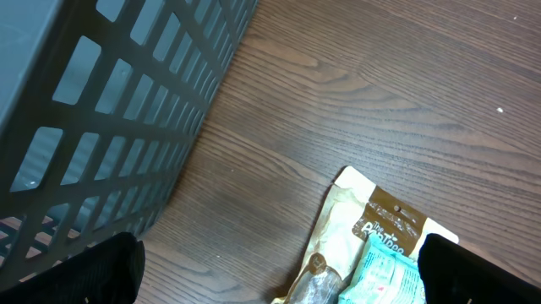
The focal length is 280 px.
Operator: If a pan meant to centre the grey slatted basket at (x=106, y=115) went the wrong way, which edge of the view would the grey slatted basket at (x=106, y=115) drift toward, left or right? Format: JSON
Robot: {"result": "left"}
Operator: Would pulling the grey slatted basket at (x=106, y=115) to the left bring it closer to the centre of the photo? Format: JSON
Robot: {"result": "no"}
